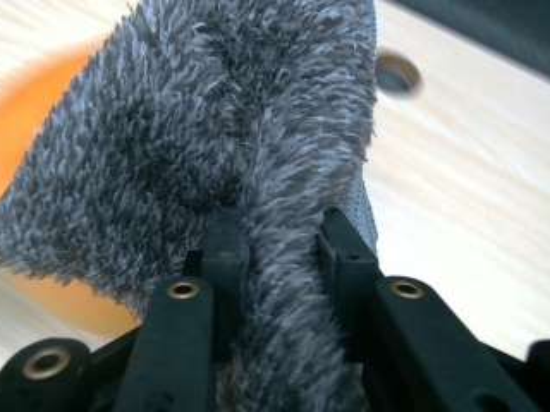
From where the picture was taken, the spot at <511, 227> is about 0.28 m away.
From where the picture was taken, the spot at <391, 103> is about 0.31 m away.
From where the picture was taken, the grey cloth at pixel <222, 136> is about 0.10 m away.
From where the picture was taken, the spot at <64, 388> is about 0.05 m away.
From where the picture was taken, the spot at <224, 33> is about 0.09 m away.
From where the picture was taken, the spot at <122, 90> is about 0.09 m away.
